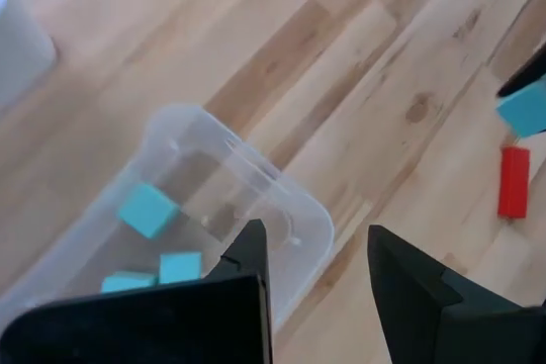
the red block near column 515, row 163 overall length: 3 inches.
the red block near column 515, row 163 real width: 1 inch.
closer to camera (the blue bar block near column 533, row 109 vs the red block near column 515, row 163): The blue bar block.
